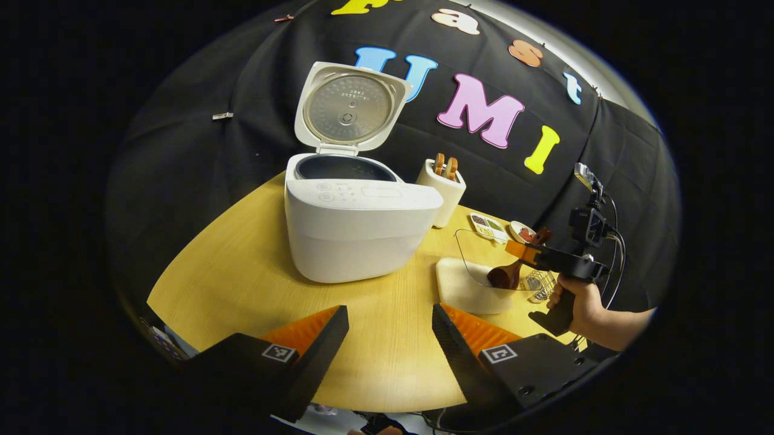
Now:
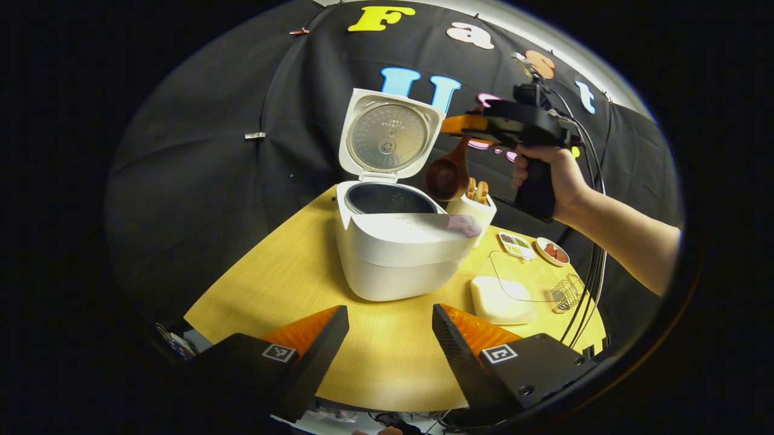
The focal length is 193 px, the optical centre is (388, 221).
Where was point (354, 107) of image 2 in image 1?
[313, 79]
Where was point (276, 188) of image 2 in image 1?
[241, 169]
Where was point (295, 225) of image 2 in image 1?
[250, 203]
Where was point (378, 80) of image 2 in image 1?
[352, 59]
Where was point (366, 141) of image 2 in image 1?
[324, 112]
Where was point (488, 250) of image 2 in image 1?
[455, 229]
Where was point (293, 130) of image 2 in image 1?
[260, 109]
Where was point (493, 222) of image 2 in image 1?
[463, 202]
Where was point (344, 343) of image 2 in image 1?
hidden
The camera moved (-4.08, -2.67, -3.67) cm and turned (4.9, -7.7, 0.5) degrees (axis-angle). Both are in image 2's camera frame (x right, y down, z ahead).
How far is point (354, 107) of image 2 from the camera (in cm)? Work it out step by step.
Match in image 1: (313, 79)
Lens distortion: too large to triangulate
Estimated depth ≈ 34.8 cm
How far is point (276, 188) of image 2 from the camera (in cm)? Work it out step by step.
Match in image 1: (241, 169)
Lens distortion: too large to triangulate
Estimated depth ≈ 78.9 cm
